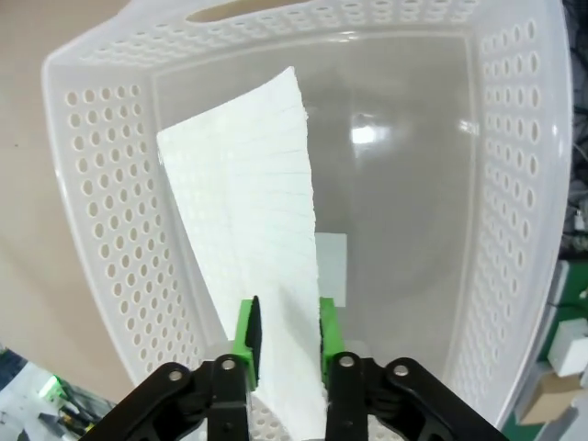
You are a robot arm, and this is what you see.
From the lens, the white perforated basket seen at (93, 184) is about 6.0 inches away.
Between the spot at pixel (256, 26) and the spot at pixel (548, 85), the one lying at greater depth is the spot at pixel (256, 26).
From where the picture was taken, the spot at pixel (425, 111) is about 5.9 inches away.
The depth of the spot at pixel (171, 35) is 4.8 inches.
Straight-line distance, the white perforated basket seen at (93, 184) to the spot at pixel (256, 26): 4.5 inches.
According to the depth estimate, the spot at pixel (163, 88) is 7.2 inches from the camera.
